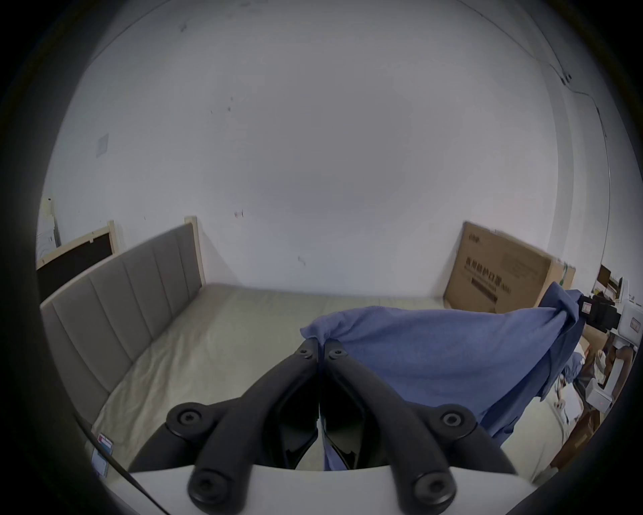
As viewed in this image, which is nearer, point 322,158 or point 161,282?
point 161,282

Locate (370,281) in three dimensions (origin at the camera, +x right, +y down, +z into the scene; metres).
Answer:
(0.273, 0.130, 1.030)

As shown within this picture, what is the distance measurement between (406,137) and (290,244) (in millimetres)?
800

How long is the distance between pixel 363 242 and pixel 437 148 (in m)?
0.659

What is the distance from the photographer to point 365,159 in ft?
2.619

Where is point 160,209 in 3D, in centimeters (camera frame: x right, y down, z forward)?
(-96.1, -28.9, 84.3)

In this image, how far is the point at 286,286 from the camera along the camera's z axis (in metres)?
1.032

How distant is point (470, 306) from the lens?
807 millimetres

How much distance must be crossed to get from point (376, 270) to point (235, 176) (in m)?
0.884

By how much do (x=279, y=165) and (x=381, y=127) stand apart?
0.523 m

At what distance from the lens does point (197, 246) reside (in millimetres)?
899

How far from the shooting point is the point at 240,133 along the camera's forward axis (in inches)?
28.94

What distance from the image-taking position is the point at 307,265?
98.9 cm

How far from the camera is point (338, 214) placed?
2.942ft

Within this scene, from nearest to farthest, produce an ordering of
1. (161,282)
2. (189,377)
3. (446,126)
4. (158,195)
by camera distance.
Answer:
(189,377)
(161,282)
(446,126)
(158,195)

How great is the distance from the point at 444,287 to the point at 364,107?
3.757 ft

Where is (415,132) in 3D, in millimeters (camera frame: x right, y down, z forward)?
(467, -628, 738)

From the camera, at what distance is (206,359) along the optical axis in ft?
1.697

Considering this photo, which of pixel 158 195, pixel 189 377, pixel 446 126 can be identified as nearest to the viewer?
pixel 189 377

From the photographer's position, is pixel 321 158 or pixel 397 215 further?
pixel 397 215

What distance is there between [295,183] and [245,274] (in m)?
0.558

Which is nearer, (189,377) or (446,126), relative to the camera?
(189,377)

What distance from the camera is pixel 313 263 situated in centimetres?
98.6
